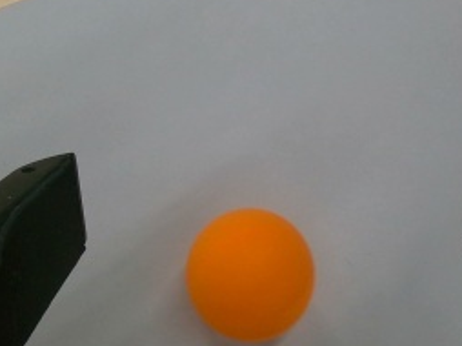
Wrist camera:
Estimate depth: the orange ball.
Roughly 4.5 in.
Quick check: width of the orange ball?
Roughly 1.6 in.
